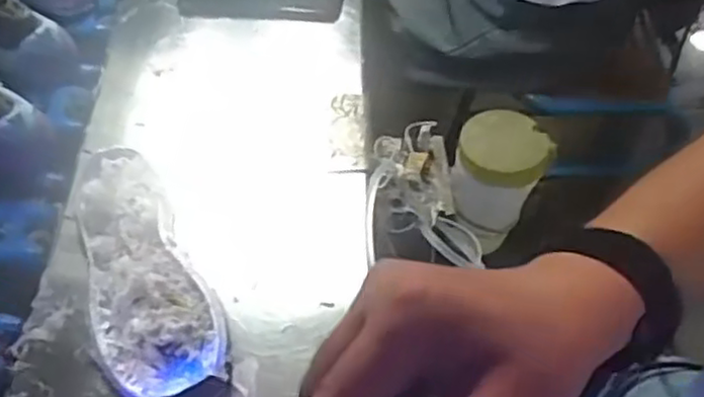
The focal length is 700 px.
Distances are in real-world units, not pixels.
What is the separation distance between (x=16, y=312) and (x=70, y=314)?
0.078 m

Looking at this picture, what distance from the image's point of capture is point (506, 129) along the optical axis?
600 mm

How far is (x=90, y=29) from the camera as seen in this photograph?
738mm

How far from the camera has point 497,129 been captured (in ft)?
1.964

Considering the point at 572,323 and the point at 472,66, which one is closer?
the point at 572,323

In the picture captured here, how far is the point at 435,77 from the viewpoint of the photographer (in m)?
0.879

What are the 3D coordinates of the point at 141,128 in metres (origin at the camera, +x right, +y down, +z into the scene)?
(-0.182, -0.061, 0.603)

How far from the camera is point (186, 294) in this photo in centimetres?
48.3

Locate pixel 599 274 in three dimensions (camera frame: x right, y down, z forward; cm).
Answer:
(10.3, 3.2, 29.2)

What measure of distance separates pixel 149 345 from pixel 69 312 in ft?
0.297

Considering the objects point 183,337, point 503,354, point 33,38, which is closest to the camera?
point 503,354

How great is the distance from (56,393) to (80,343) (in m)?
0.035

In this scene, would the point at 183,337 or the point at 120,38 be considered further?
the point at 120,38

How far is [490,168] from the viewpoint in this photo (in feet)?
1.887

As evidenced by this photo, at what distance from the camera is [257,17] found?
2.203 feet

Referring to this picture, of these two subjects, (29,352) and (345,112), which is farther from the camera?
(345,112)

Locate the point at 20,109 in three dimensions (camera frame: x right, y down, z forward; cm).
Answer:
(-28.2, -7.5, 59.2)

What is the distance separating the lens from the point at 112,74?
644mm

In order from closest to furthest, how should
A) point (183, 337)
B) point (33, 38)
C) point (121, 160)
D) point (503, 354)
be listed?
point (503, 354), point (183, 337), point (121, 160), point (33, 38)

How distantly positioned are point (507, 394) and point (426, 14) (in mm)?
697

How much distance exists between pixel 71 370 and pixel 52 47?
1.061 feet

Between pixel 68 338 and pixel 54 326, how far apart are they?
0.66 inches

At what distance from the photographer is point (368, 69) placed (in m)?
0.878
